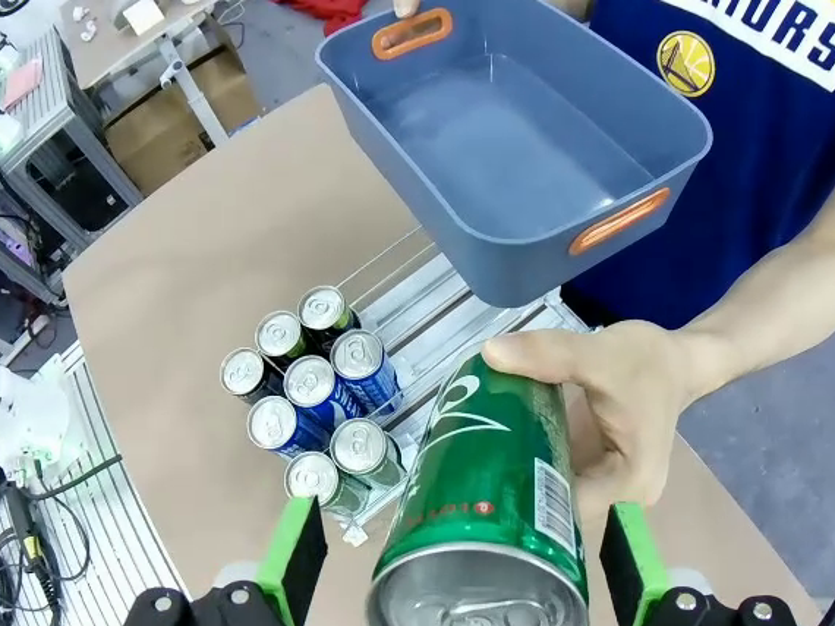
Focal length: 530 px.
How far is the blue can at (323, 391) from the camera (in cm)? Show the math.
True size ≈ 4.6 cm
Edge pixels: (301, 408), (340, 380)
Size in pixels = √((340 − 301)² + (408 − 380)²) = 48 px
Distance from the camera = focal length × true size ÷ size in pixels = 530 × 4.6 ÷ 48 = 50.8 cm
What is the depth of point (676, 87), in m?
0.400
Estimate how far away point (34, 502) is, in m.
0.736
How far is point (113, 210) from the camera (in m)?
1.689
